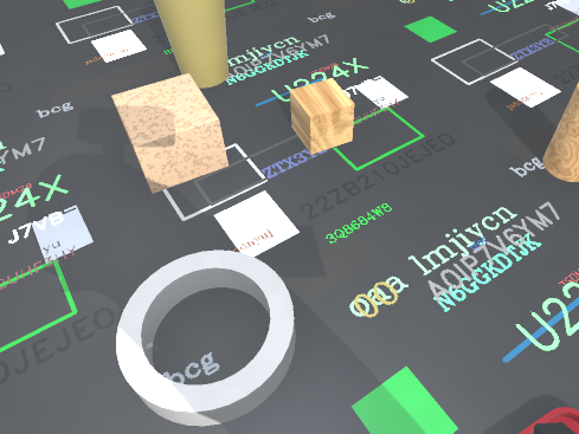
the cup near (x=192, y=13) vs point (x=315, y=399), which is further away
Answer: The cup near (x=192, y=13)
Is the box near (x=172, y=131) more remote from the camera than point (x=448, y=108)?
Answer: No
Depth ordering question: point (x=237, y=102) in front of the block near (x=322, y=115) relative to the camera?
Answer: No
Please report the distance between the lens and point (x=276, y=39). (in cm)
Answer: 53.8 cm
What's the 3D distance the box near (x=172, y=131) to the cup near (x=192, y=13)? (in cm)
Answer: 12.5 cm
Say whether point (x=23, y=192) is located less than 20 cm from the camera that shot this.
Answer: No
